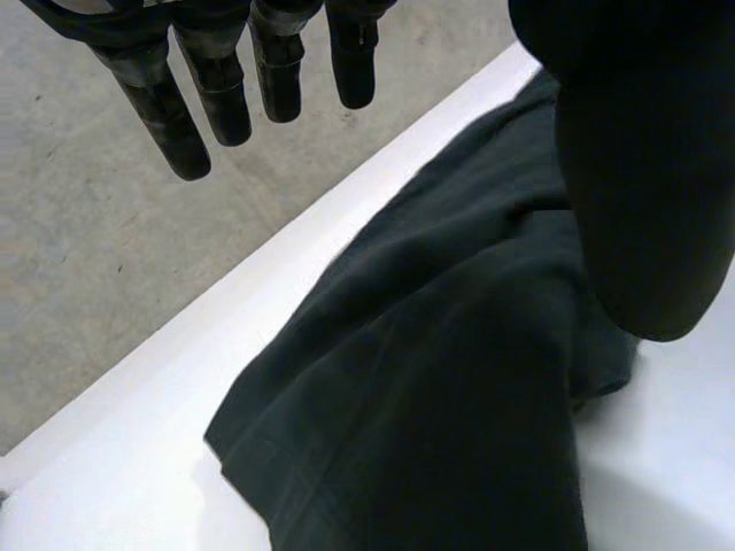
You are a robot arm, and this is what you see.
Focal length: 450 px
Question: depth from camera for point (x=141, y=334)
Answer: Point (x=141, y=334) sits about 64.5 centimetres away.

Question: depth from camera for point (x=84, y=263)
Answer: Point (x=84, y=263) sits about 59.9 centimetres away.

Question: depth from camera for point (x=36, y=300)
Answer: Point (x=36, y=300) sits about 58.0 centimetres away.

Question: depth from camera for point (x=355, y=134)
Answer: Point (x=355, y=134) sits about 75.5 centimetres away.

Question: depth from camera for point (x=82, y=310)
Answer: Point (x=82, y=310) sits about 60.6 centimetres away.

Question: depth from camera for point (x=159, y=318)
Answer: Point (x=159, y=318) sits about 65.3 centimetres away.

